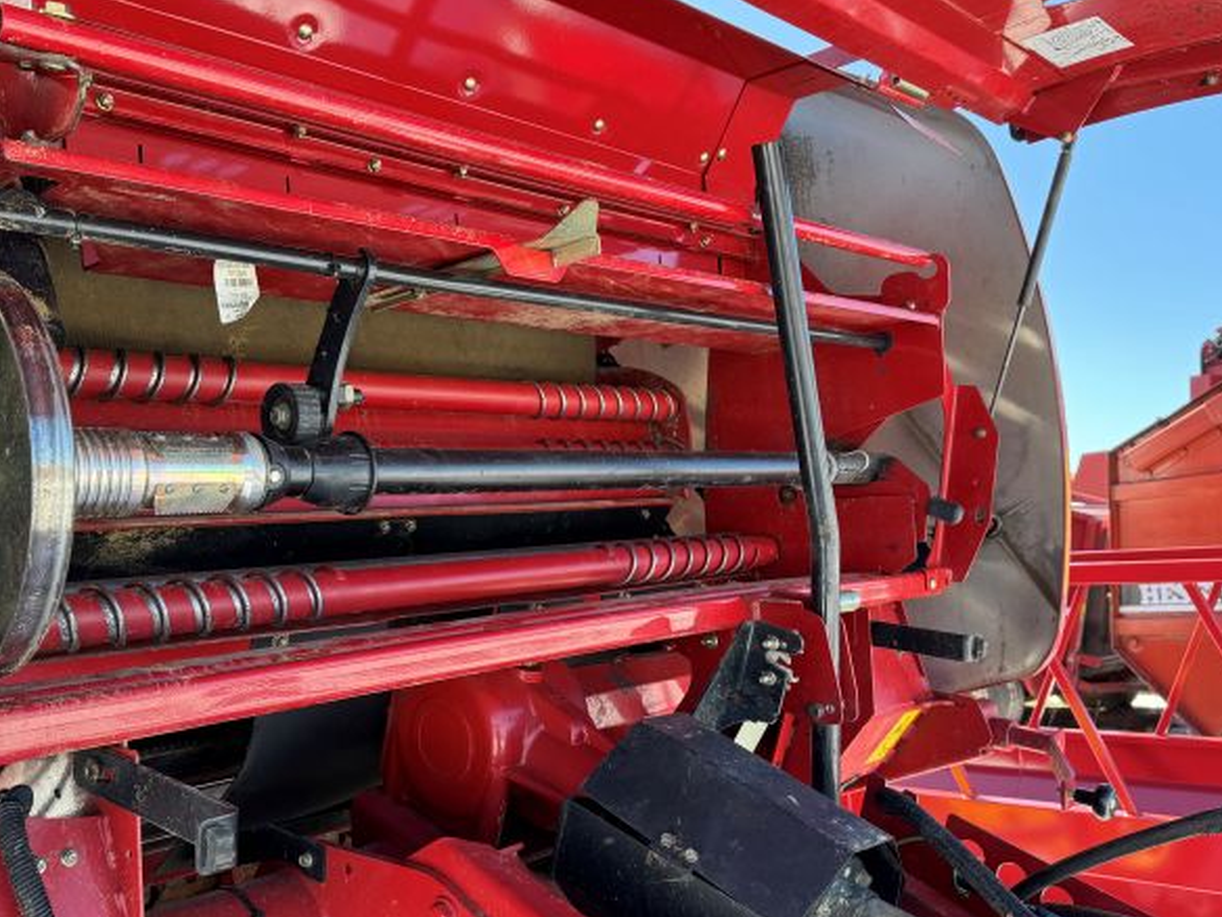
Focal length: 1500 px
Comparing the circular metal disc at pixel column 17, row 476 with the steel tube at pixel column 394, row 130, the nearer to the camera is the circular metal disc.
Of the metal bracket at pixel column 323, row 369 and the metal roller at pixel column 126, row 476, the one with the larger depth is the metal bracket.
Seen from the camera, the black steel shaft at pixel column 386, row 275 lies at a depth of 1.75 m.
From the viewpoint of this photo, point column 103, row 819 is 1.64 m away.
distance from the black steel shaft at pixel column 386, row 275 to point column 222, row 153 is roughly 0.27 m
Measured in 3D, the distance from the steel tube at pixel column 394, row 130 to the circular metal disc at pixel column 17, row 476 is 0.57 m.
